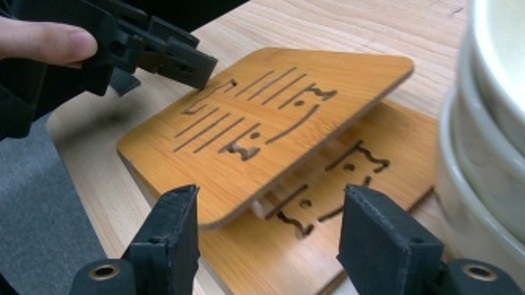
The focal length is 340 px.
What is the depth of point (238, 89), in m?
0.227
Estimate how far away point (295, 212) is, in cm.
16.9
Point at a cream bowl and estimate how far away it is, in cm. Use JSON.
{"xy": [478, 240], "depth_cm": 9.8}
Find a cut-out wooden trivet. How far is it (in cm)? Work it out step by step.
Pixel: (238, 131)
Endpoints: (155, 193), (364, 54)
Span in the image = √((364 − 155)² + (193 − 54)²) = 251 px
Actual span ≈ 13.9 cm
Distance = focal length × actual span / span in the image = 340 × 13.9 / 251 = 18.8 cm
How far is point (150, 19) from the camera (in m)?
0.248
